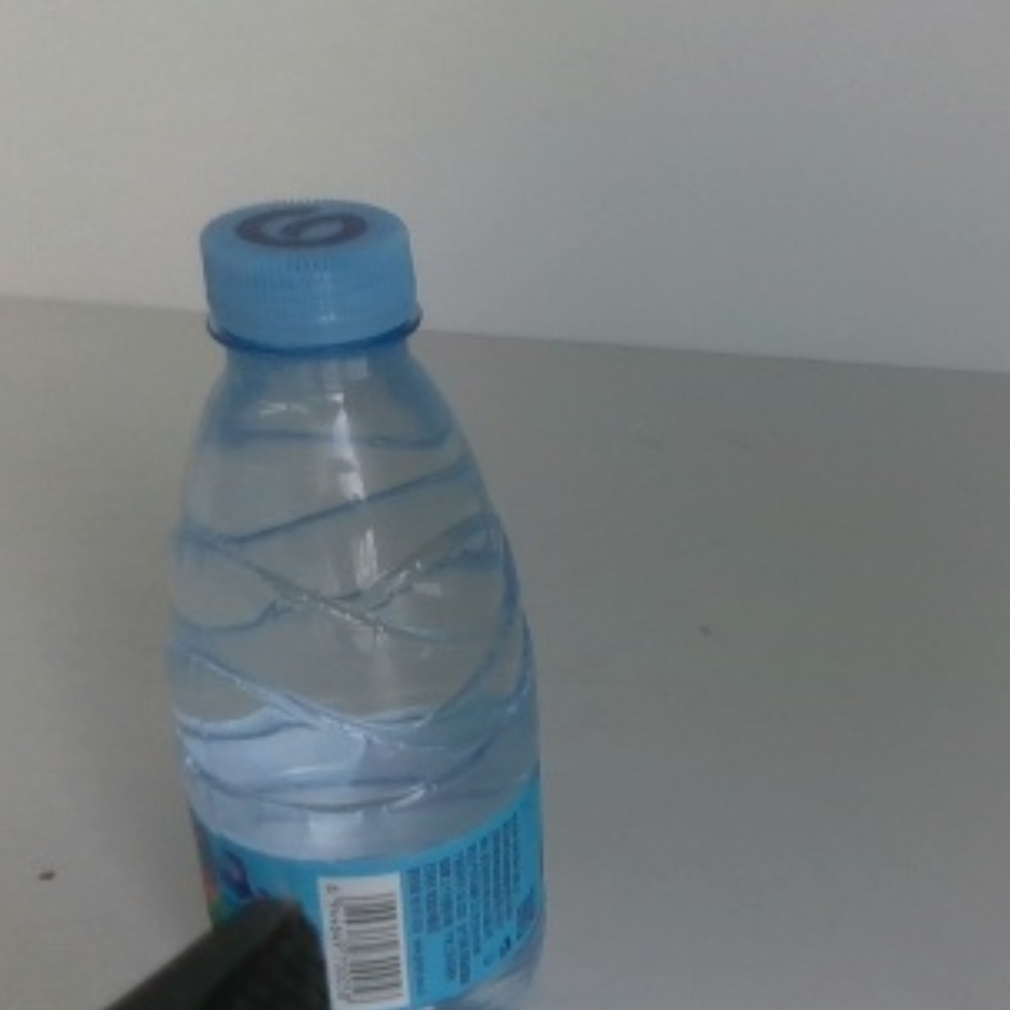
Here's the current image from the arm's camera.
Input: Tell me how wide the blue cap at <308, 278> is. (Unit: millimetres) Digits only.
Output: 29
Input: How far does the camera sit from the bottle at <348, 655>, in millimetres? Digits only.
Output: 243
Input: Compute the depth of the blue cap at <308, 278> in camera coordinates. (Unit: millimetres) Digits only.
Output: 215
